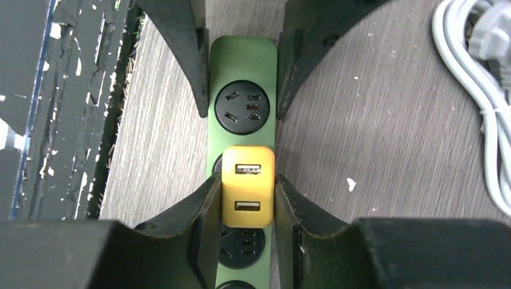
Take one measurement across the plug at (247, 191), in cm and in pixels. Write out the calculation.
Actual size ≈ 3.9 cm
Endpoints: (247, 146), (247, 227)
Size in pixels = 227 - 146 = 81 px
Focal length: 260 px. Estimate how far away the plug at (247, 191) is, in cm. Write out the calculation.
Distance from the camera = focal length × actual size / size in pixels = 260 × 3.9 / 81 = 12.5 cm
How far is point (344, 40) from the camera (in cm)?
19.9
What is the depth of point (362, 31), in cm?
19.8
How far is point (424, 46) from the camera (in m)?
0.197
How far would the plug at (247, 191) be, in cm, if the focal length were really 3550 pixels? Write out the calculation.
Distance from the camera = focal length × actual size / size in pixels = 3550 × 3.9 / 81 = 170.9 cm
